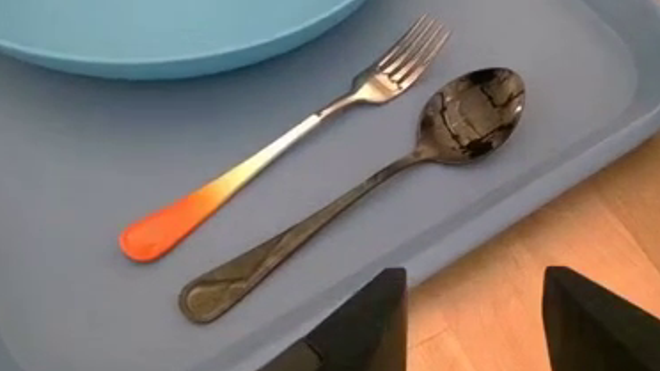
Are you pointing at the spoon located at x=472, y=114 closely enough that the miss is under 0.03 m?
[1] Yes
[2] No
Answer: 1
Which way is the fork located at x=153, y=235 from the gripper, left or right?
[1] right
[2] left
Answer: 2
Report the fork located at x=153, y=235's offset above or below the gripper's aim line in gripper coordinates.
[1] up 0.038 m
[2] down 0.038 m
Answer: 2
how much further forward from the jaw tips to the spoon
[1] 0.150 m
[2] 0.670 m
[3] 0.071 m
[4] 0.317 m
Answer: 1
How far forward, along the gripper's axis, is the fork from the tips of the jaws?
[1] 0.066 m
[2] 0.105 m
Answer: 2
